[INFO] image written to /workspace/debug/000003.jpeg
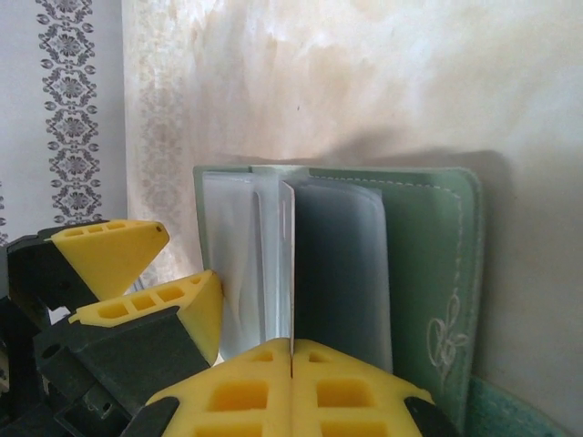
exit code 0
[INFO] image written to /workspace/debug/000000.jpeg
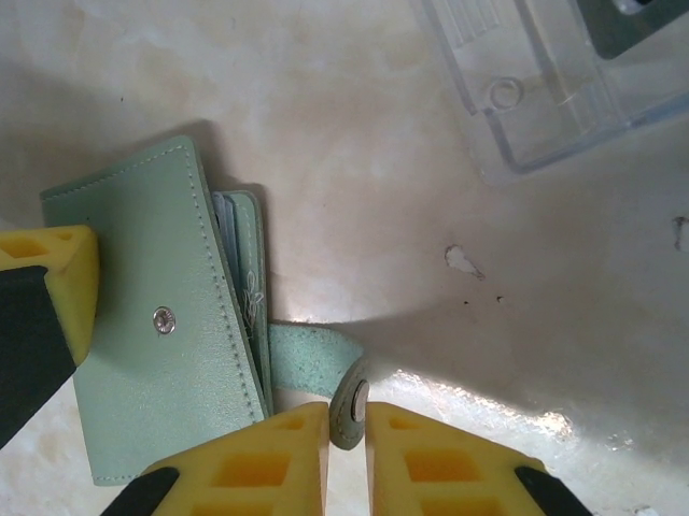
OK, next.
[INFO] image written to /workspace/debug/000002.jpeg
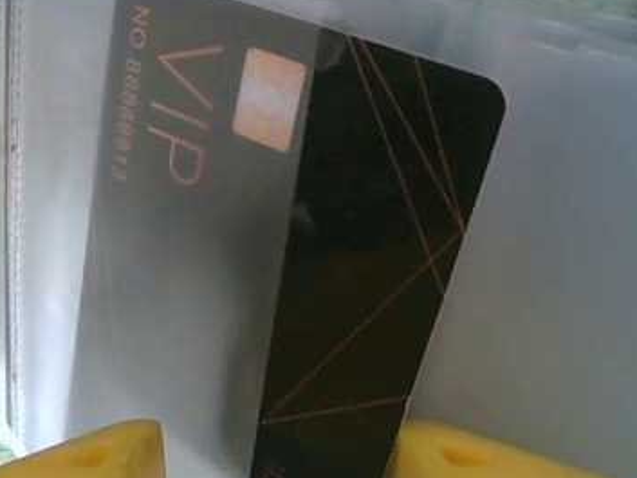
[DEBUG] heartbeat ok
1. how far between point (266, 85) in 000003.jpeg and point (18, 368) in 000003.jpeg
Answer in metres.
~0.157 m
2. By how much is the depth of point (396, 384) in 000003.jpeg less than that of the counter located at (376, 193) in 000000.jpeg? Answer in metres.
0.049 m
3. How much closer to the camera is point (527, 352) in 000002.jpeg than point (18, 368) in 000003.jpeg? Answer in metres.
0.059 m
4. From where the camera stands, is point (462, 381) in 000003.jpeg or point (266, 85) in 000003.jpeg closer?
Point (462, 381) in 000003.jpeg
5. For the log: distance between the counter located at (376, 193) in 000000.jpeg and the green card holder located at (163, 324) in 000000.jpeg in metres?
~0.076 m
